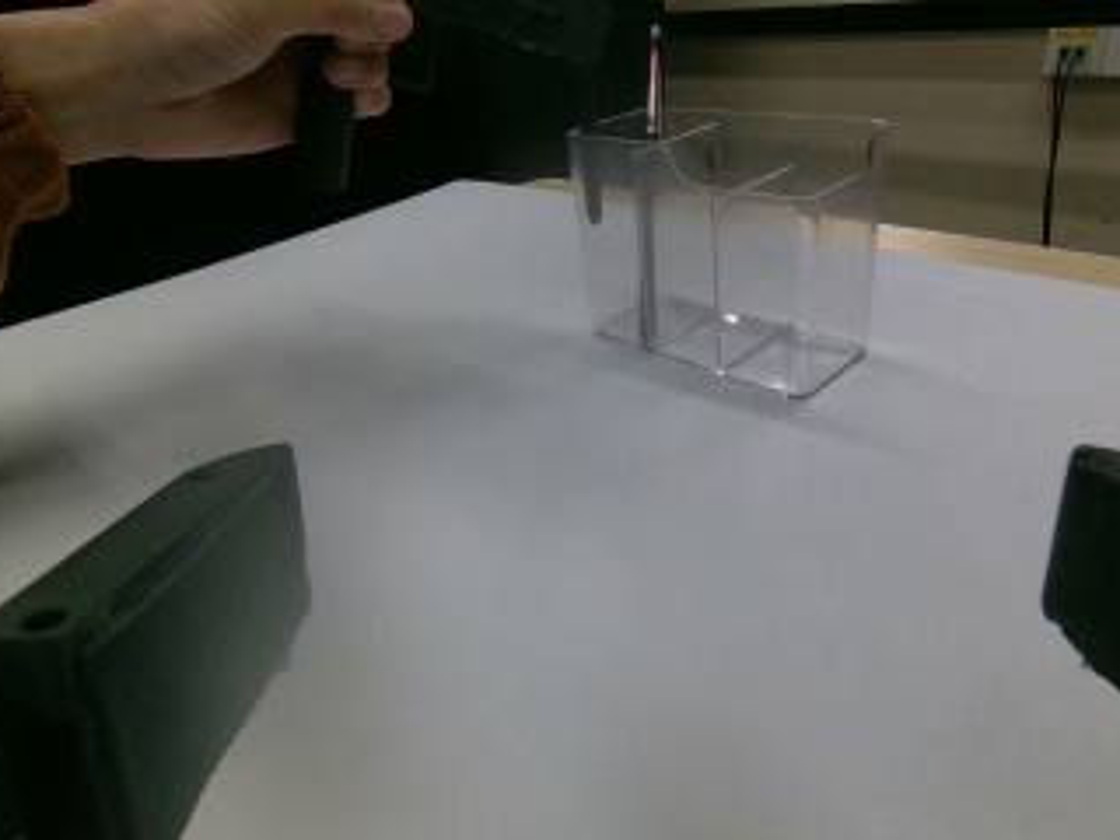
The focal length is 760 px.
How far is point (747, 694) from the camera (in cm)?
19.7
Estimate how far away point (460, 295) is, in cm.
46.1
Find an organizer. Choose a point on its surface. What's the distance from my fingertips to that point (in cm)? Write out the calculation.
Where the fingertips would meet: pixel (664, 477), depth ≈ 11.2 cm
Organizer: pixel (726, 208), depth ≈ 29.4 cm
Forward = object depth - fingertip depth = 29.4 - 11.2 = 18.2 cm
Right of the fingertips ≈ 3.9 cm
Down from the fingertips ≈ -9.1 cm
Distance = √(forward² + right² + down²) = √(18.2² + 3.9² + (-9.1)²) = 20.7 cm
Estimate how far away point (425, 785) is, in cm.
18.4
